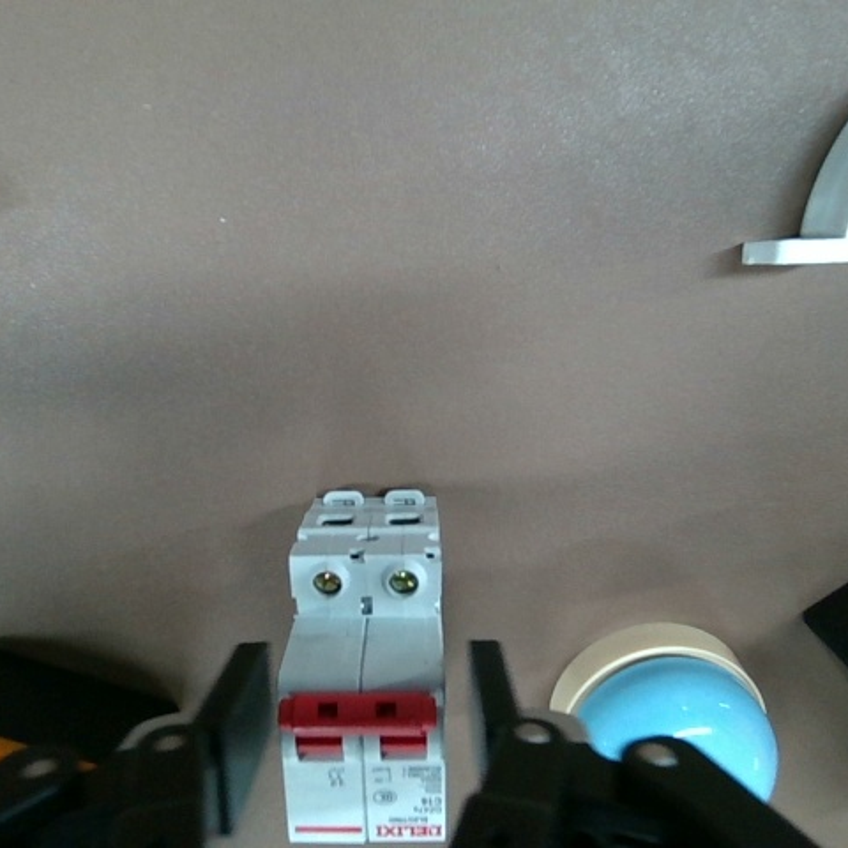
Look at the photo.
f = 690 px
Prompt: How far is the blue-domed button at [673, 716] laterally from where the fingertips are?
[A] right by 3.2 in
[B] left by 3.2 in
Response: A

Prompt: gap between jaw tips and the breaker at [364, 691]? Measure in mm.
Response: 22 mm

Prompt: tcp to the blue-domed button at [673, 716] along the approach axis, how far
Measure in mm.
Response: 15 mm

